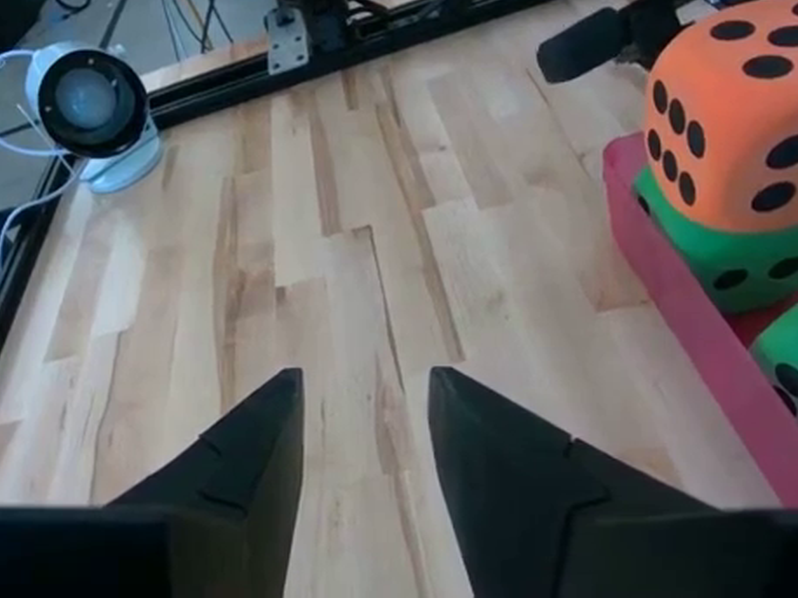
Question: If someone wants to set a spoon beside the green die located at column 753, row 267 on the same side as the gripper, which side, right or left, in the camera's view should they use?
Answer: left

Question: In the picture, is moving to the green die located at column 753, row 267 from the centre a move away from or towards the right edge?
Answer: towards

